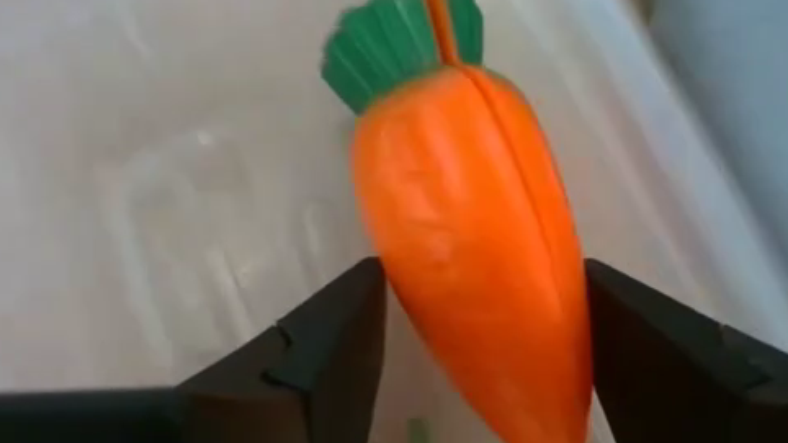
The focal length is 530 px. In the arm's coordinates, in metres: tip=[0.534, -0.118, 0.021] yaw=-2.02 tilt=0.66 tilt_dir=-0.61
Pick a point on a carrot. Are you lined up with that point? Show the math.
Carrot: at (466, 264)
Going straight down, the gripper lands at: (486, 287)
Gap right in the picture ≈ -0.007 m
Gap up in the picture ≈ 0.001 m
Picture right, in the arm's axes = (cos(yaw), sin(yaw)) = (cos(-2.02), sin(-2.02)) = (-0.434, -0.901)
Picture up, in the arm's axes = (-sin(yaw), cos(yaw)) = (0.901, -0.434)
Move = gap right × picture right + gap up × picture up = -0.007 × (-0.434, -0.901) + 0.001 × (0.901, -0.434) = (0.004, 0.006) m
Goal = tip + move = (0.534, -0.118) + (0.004, 0.006) = (0.538, -0.112) m
Distance to move = √(0.004² + 0.006²) = 0.007 m
Lined up (within 0.02 m)? 0.007 < 0.02, so yes
